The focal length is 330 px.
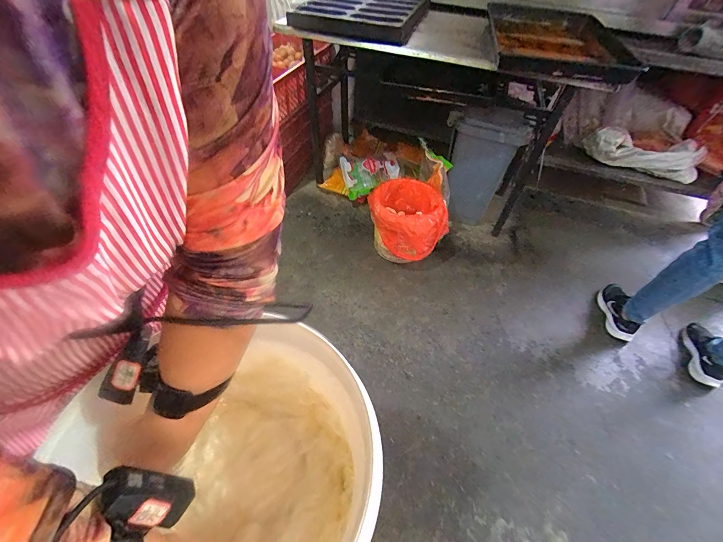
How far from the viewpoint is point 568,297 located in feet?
4.752

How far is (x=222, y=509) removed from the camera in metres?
0.409

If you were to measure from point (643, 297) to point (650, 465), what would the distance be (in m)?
0.557

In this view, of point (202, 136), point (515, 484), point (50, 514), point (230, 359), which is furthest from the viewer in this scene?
point (515, 484)

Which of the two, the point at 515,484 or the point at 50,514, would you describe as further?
the point at 515,484

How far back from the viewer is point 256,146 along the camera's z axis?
8.66 inches

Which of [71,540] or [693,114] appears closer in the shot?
[71,540]

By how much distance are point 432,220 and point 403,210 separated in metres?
0.238

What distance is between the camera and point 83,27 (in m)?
0.128

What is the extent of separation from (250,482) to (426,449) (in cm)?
69.8

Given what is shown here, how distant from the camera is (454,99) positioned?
42.23 inches

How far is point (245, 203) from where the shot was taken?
0.781ft

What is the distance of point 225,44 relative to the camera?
0.169m

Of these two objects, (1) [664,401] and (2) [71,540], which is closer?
(2) [71,540]

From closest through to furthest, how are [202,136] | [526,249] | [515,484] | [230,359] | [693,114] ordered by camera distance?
[202,136], [230,359], [515,484], [526,249], [693,114]

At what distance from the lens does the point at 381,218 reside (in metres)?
1.286

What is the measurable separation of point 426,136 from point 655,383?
1.358 meters

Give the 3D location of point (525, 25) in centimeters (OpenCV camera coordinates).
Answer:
(63.8, -95.8, 126.9)

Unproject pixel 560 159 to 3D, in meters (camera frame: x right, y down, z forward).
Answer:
(1.154, -0.647, 1.885)

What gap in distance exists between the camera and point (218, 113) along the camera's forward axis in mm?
186

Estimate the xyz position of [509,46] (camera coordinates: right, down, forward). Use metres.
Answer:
(0.530, -0.804, 1.164)

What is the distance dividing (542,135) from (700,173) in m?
1.218

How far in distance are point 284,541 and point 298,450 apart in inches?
3.91
